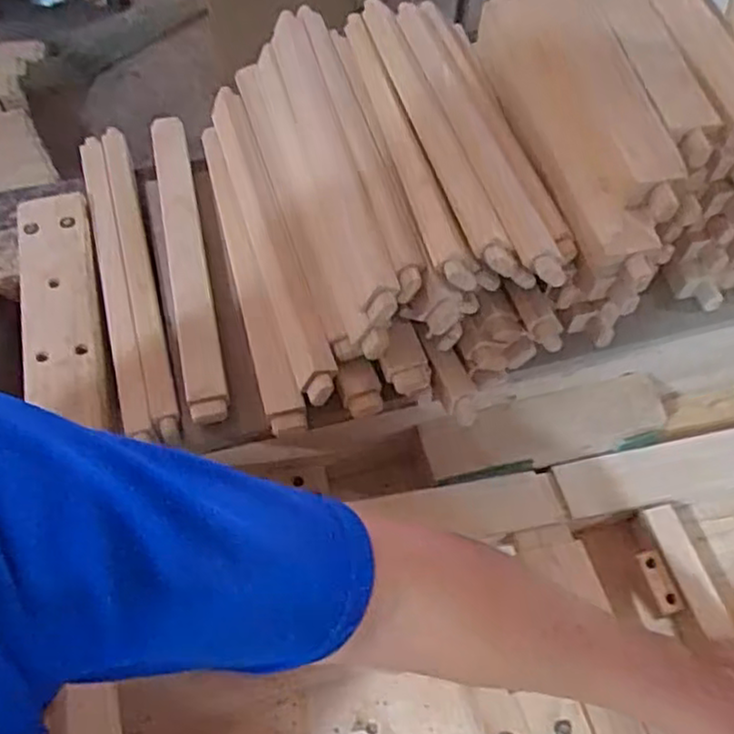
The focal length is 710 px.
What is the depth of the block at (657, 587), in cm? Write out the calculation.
Endpoints: (646, 550), (674, 614)
Physical size ≈ 5.7 cm
Size in pixels = √((674 - 646)² + (614 - 550)²) = 70 px
Distance from the camera = focal length × physical size / size in pixels = 710 × 5.7 / 70 = 57.8 cm
